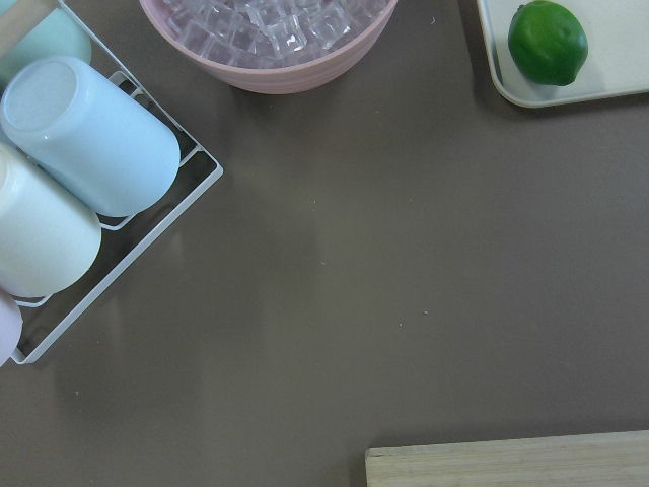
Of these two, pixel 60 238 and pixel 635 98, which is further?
pixel 635 98

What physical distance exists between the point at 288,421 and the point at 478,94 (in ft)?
1.022

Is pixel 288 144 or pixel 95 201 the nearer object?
pixel 95 201

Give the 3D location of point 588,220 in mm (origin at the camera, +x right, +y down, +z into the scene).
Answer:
(212, -21, 379)

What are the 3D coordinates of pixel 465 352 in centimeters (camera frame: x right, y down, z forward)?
(11.0, 8.3, 36.9)

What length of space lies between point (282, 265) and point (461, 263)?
5.73 inches

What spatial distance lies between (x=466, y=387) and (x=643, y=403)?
0.132 metres

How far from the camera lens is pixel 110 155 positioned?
0.886 ft

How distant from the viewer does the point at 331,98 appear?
410mm

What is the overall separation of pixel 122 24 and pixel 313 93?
0.633 feet

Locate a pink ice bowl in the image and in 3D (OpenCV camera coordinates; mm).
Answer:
[269, 41], at (-41, -150, 346)

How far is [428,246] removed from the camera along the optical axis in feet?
1.260

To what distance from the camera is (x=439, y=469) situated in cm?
34.4

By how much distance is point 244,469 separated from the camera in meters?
0.365

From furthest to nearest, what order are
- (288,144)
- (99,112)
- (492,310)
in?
1. (288,144)
2. (492,310)
3. (99,112)

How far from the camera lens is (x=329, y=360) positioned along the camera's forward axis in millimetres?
374

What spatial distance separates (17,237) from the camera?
260 millimetres

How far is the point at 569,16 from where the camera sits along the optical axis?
360 mm
